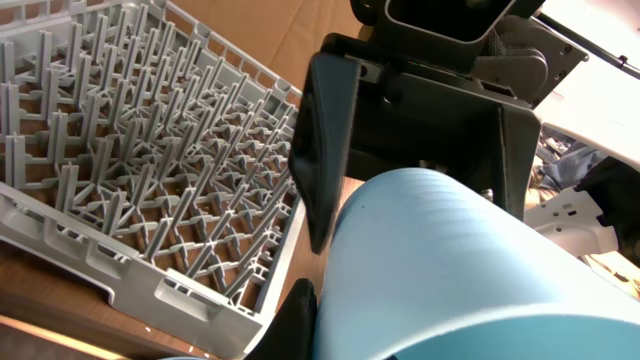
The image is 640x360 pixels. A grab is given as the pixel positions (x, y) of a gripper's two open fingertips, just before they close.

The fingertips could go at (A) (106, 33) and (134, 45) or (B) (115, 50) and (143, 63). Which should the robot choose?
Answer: B

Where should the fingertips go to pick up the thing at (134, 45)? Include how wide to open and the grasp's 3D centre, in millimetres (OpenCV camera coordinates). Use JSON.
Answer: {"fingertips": [[118, 51], [142, 60]], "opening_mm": 37, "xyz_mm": [-328, -213, 549]}

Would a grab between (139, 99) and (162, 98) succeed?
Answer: No

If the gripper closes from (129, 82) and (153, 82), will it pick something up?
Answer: Yes

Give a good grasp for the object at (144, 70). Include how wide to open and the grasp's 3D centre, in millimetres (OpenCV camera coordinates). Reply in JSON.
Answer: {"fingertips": [[129, 81], [152, 90]], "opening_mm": 33, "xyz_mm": [-285, -149, 506]}

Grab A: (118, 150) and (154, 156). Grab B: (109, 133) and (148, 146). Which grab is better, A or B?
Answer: B

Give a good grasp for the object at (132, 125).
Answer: [[111, 130], [147, 142]]

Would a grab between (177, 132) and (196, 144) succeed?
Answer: Yes

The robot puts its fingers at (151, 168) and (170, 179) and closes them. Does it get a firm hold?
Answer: No

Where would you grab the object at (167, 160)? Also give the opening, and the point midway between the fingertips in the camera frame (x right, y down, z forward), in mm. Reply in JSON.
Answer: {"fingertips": [[172, 136], [191, 149]], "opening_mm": 31, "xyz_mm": [-201, -54, 463]}

